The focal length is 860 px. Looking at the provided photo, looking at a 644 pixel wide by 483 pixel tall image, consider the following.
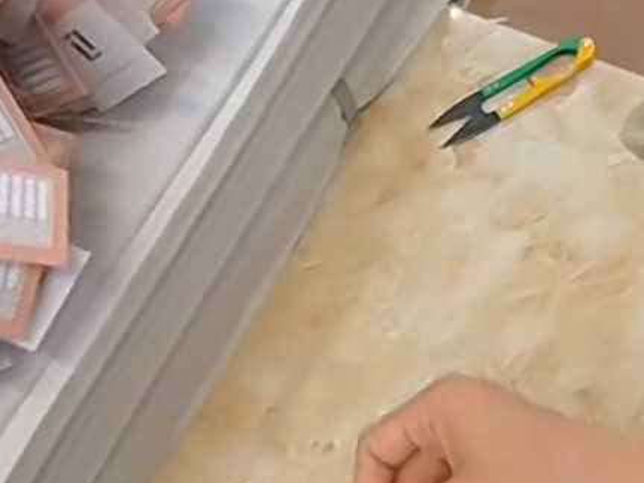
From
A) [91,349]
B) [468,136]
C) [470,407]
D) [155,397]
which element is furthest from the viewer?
[468,136]

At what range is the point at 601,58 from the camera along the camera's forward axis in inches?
19.57

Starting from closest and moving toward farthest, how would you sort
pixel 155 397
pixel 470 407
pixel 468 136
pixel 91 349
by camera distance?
1. pixel 470 407
2. pixel 91 349
3. pixel 155 397
4. pixel 468 136

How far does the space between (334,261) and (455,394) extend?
0.499 ft

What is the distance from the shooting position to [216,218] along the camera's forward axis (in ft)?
1.38

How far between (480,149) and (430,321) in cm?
10.3

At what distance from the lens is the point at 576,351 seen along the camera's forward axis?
1.376 feet

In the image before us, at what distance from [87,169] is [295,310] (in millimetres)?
132

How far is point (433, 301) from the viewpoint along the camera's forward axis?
1.467 feet

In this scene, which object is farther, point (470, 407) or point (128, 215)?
point (128, 215)

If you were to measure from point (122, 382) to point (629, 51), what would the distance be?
0.33 meters

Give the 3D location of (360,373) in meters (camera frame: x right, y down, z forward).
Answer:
(0.022, 0.067, 0.444)

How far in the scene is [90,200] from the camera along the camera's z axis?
0.39 meters

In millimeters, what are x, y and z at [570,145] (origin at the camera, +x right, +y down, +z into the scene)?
(139, -54, 465)

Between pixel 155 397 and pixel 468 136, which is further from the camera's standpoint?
pixel 468 136

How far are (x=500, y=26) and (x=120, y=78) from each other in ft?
0.80

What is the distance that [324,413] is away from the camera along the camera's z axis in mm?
441

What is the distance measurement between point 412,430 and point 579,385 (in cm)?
11.8

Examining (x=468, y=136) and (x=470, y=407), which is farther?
(x=468, y=136)

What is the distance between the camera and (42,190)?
338 millimetres

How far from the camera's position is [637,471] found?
27.9 centimetres

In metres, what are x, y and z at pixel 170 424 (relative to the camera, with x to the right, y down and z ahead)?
(-0.070, 0.090, 0.450)

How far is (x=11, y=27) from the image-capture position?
35.3 centimetres
